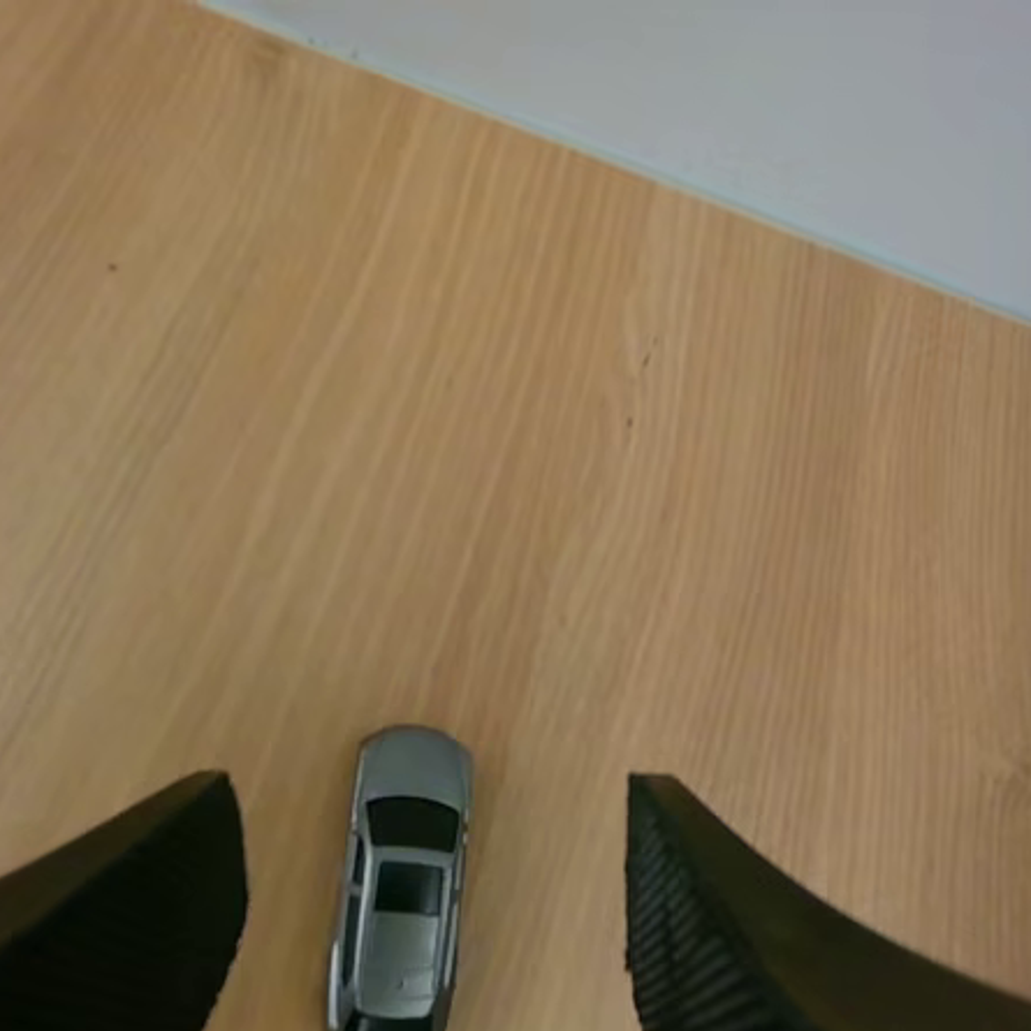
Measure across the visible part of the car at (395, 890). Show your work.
Physical size ≈ 2.5 cm
Edges: (340, 885), (460, 896)
Apparent size = sqrt((460 - 340)^2 + (896 - 885)^2) = 121 px
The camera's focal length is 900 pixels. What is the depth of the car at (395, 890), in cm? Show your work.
Distance = focal length * physical size / apparent size = 900 * 2.5 / 121 = 18.6 cm
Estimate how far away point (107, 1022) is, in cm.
9.0
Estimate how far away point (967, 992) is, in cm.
6.7
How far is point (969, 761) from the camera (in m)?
0.25
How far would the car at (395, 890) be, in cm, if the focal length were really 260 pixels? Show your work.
Distance = focal length * physical size / apparent size = 260 * 2.5 / 121 = 5.4 cm
